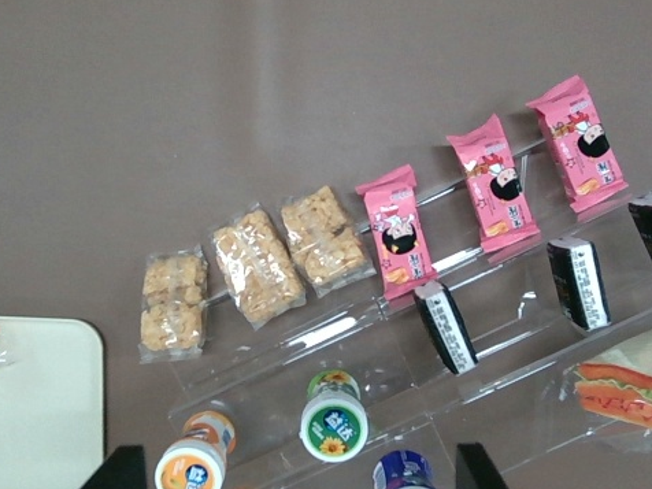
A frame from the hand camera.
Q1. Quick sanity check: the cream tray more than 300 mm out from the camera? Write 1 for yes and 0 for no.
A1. 1

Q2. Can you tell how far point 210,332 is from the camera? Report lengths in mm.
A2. About 587 mm.

